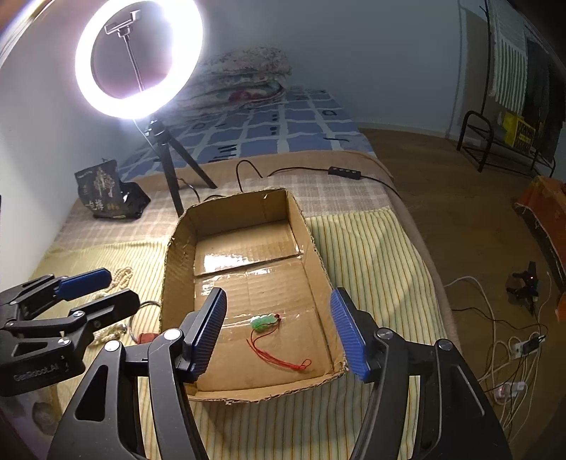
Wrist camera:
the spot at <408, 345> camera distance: 7 cm.
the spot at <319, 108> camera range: 86 cm.
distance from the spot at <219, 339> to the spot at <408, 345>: 21 cm.
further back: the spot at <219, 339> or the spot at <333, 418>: The spot at <219, 339>.
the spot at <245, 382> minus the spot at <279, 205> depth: -14 cm.
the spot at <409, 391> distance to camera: 16 cm.
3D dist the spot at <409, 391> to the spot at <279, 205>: 31 cm.
